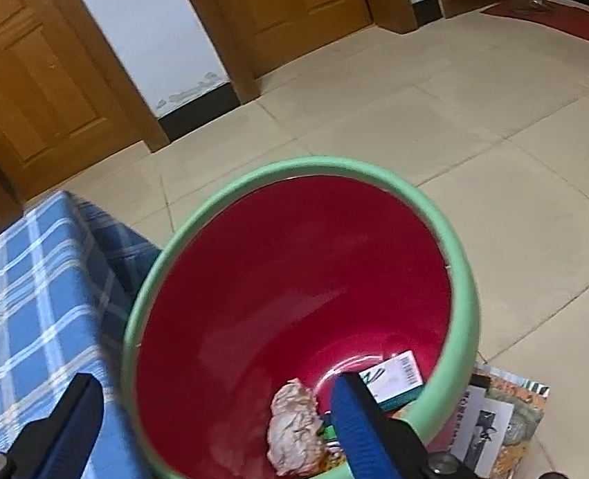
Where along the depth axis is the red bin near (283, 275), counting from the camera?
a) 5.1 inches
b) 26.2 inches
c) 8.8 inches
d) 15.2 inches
d) 15.2 inches
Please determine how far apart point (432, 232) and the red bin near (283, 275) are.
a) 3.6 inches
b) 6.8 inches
b) 6.8 inches
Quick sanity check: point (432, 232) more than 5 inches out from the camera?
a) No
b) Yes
b) Yes
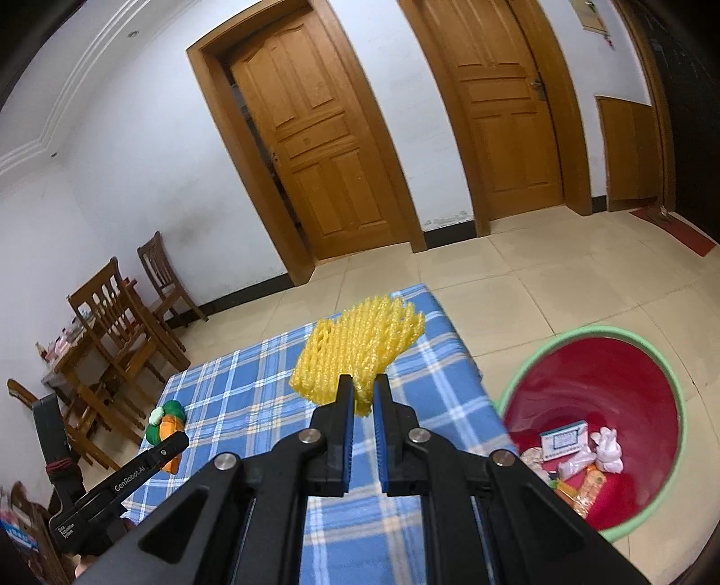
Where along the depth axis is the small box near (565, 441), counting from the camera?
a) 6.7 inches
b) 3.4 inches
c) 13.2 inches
c) 13.2 inches
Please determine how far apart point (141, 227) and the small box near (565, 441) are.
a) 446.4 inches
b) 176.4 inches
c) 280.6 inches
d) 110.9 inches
d) 110.9 inches
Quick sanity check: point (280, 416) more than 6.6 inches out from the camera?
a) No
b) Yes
b) Yes
